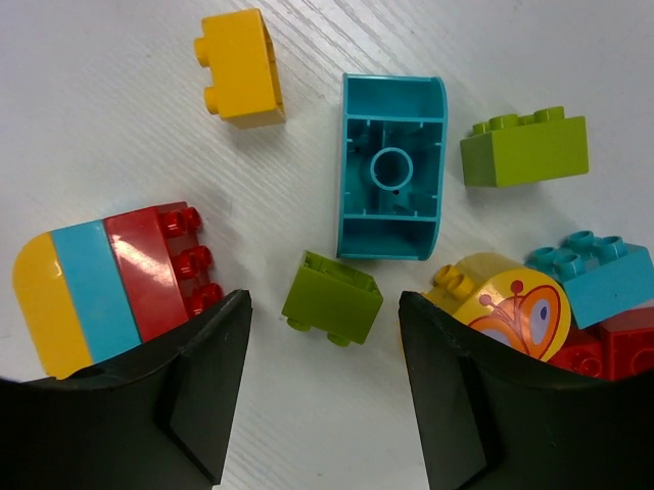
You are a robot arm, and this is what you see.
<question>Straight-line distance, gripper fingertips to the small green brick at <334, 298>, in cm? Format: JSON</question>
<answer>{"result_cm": 0.9}</answer>
